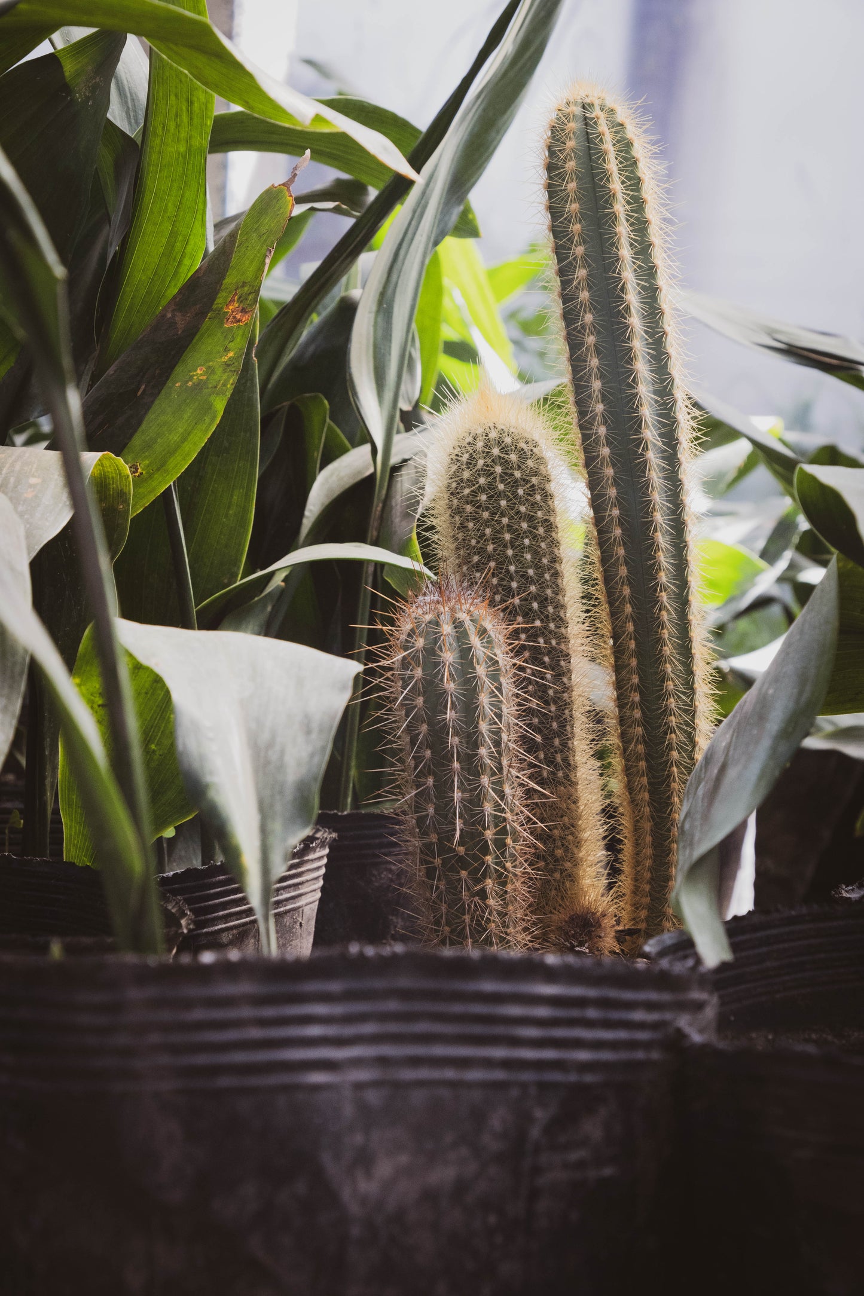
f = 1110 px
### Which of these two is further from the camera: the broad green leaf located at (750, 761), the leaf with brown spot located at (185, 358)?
leaf with brown spot

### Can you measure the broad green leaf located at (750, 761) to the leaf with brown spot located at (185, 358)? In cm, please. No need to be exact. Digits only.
27

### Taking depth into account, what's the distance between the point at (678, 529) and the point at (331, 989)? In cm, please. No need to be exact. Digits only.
31

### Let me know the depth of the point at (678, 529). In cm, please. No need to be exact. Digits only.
51

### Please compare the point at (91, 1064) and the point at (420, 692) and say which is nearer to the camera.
point at (91, 1064)

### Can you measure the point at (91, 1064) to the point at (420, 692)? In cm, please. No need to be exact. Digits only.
21

